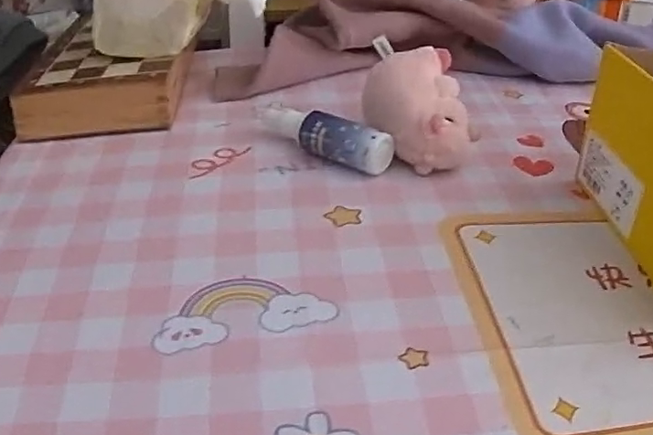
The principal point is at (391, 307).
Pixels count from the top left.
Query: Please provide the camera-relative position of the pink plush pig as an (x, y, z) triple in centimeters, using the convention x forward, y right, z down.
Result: (49.2, 1.6, -16.2)
